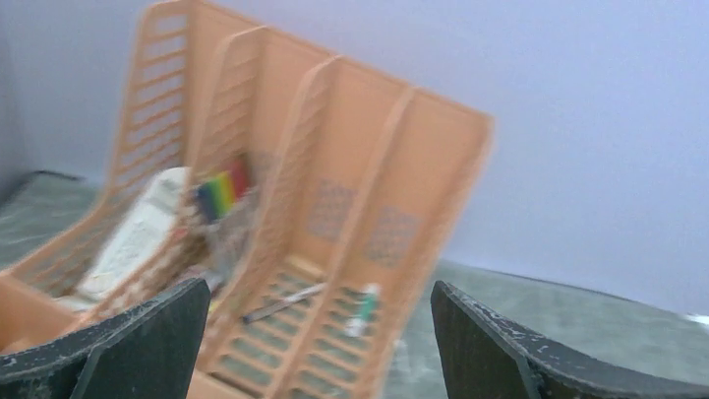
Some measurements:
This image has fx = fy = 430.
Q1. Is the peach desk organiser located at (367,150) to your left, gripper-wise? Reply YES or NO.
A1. NO

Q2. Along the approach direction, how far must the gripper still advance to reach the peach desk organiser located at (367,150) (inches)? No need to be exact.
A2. Approximately 11 inches.

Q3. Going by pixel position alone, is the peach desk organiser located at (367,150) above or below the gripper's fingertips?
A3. Above.

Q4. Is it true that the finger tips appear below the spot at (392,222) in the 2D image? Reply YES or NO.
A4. YES.

